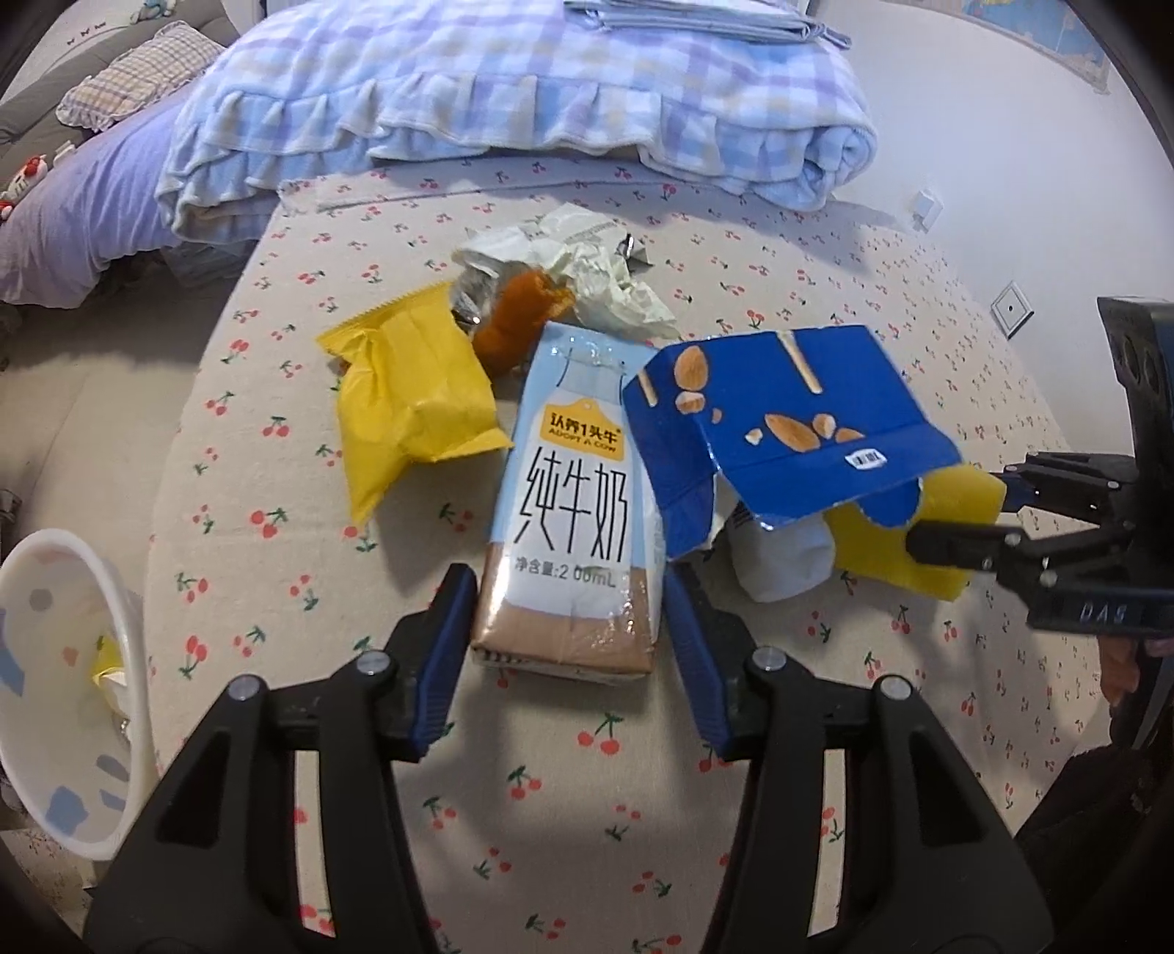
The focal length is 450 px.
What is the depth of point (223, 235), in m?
0.360
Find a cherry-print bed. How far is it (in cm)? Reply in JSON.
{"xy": [856, 641], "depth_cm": 15.7}
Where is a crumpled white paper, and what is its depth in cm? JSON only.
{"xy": [595, 272], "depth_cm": 18.5}
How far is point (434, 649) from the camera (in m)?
0.082
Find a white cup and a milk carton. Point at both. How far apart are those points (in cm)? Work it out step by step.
White cup: pixel (782, 566), depth ≈ 14.2 cm
Milk carton: pixel (569, 507), depth ≈ 12.7 cm
Difference in the image plane ≈ 7.8 cm
Depth difference = 14.2 - 12.7 = 1.5 cm
Straight-line distance = √(difference in the image plane² + depth difference²) = √(7.8² + 1.5²) = 7.9 cm
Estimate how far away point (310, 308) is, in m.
0.211
